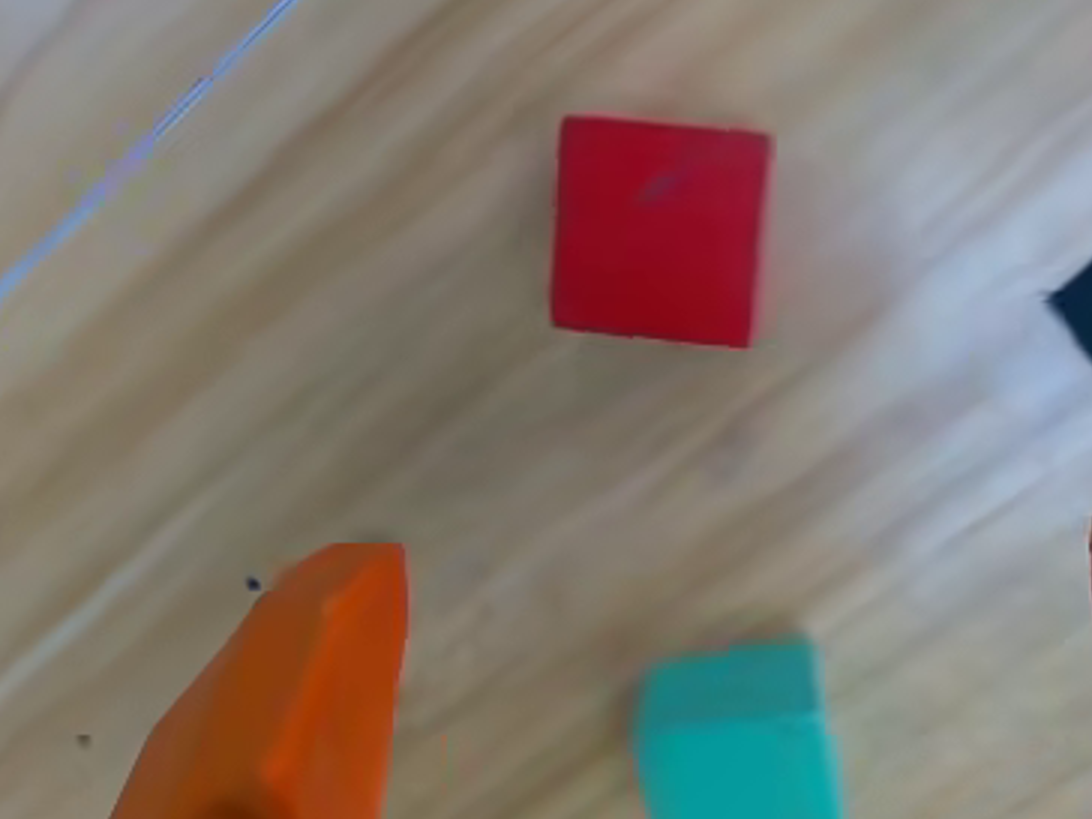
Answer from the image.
| width (the red cube at [661, 229]) | 1.5 inches |
| depth reading for the green cube at [736, 748] | 9.9 inches |
| sensor-to-red cube at [661, 229] distance | 8.7 inches |
